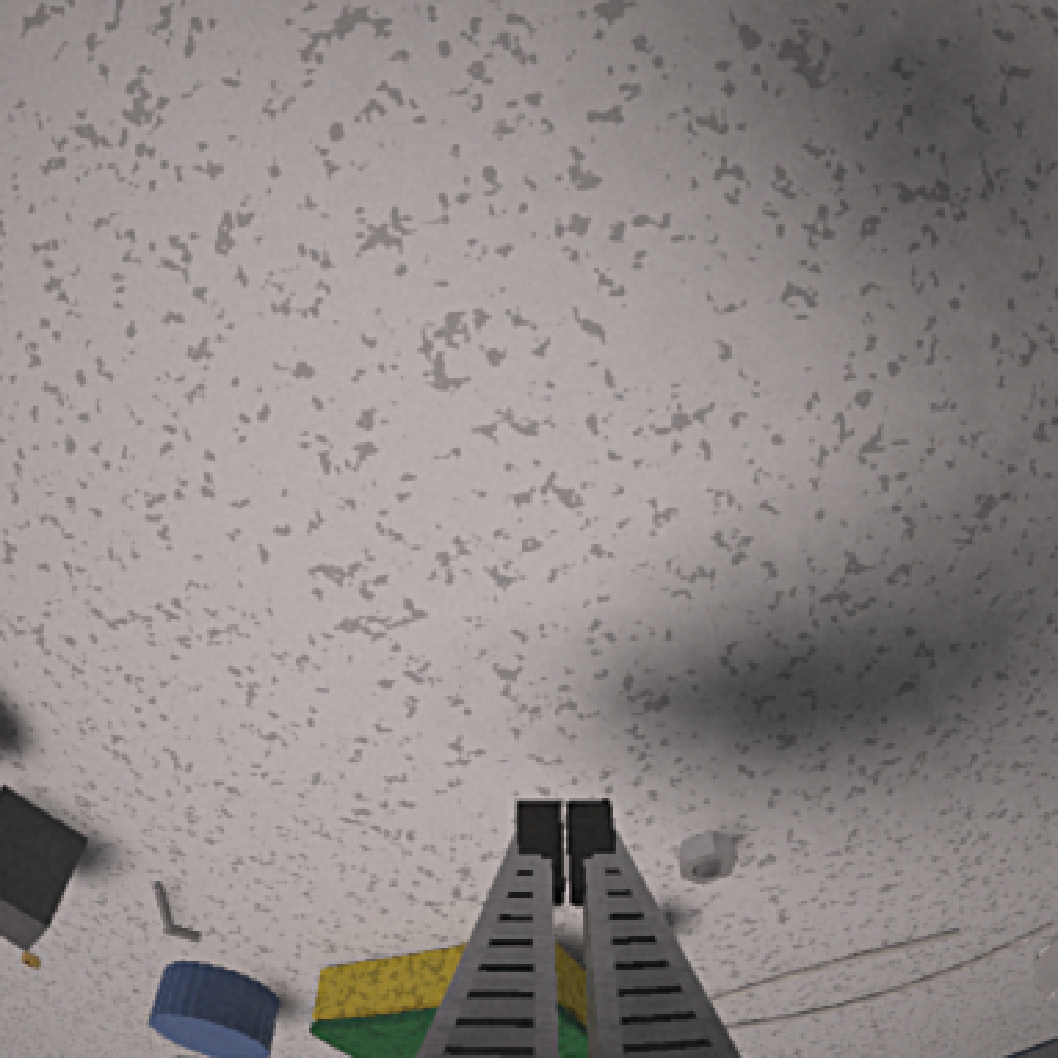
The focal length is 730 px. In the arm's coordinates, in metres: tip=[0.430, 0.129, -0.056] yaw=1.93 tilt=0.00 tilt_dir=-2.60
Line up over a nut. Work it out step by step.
Nut: at (703, 849)
Spot straight below the gripper: (555, 672)
Offset right in the image ≈ 0.047 m
Offset up in the image ≈ -0.067 m
Image right, in the arm's axes = (cos(yaw), sin(yaw)) = (cos(1.93), sin(1.93)) = (-0.352, 0.936)
Image up, in the arm's axes = (-sin(yaw), cos(yaw)) = (-0.936, -0.352)
Move = offset right × image right + offset up × image up = 0.047 × (-0.352, 0.936) + (-0.067) × (-0.936, -0.352) = (0.046, 0.068) m
New position = tip + move = (0.430, 0.129) + (0.046, 0.068) = (0.476, 0.197) m
Distance to move = √(0.046² + 0.068²) = 0.082 m
Lined up before the move (within 0.02 m)? 0.082 ≥ 0.02, so no
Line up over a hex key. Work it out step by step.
Hex key: at (169, 921)
Spot straight below the gripper: (555, 672)
Offset right in the image ≈ -0.143 m
Offset up in the image ≈ -0.133 m
Image right, in the arm's axes = (cos(yaw), sin(yaw)) = (cos(1.93), sin(1.93)) = (-0.352, 0.936)
Image up, in the arm's axes = (-sin(yaw), cos(yaw)) = (-0.936, -0.352)
Move = offset right × image right + offset up × image up = -0.143 × (-0.352, 0.936) + (-0.133) × (-0.936, -0.352) = (0.175, -0.087) m
New position = tip + move = (0.430, 0.129) + (0.175, -0.087) = (0.605, 0.042) m
Distance to move = √(0.175² + (-0.087)²) = 0.195 m
Lined up before the move (within 0.02 m)? 0.195 ≥ 0.02, so no
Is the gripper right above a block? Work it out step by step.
Block: at (15, 868)
Spot straight below the gripper: (555, 672)
Offset right in the image ≈ -0.174 m
Offset up in the image ≈ -0.074 m
Image right, in the arm's axes = (cos(yaw), sin(yaw)) = (cos(1.93), sin(1.93)) = (-0.352, 0.936)
Image up, in the arm's axes = (-sin(yaw), cos(yaw)) = (-0.936, -0.352)
Move = offset right × image right + offset up × image up = -0.174 × (-0.352, 0.936) + (-0.074) × (-0.936, -0.352) = (0.131, -0.137) m
New position = tip + move = (0.430, 0.129) + (0.131, -0.137) = (0.561, -0.008) m
Distance to move = √(0.131² + (-0.137)²) = 0.190 m
Lined up (within 0.02 m)? 0.190 ≥ 0.02, so no
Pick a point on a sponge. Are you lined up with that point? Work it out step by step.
Sponge: at (404, 1004)
Spot straight below the gripper: (555, 672)
Offset right in the image ≈ -0.048 m
Offset up in the image ≈ -0.143 m
Image right, in the arm's axes = (cos(yaw), sin(yaw)) = (cos(1.93), sin(1.93)) = (-0.352, 0.936)
Image up, in the arm's axes = (-sin(yaw), cos(yaw)) = (-0.936, -0.352)
Move = offset right × image right + offset up × image up = -0.048 × (-0.352, 0.936) + (-0.143) × (-0.936, -0.352) = (0.151, 0.005) m
New position = tip + move = (0.430, 0.129) + (0.151, 0.005) = (0.581, 0.134) m
Distance to move = √(0.151² + 0.005²) = 0.151 m
Lined up (within 0.02 m)? 0.151 ≥ 0.02, so no
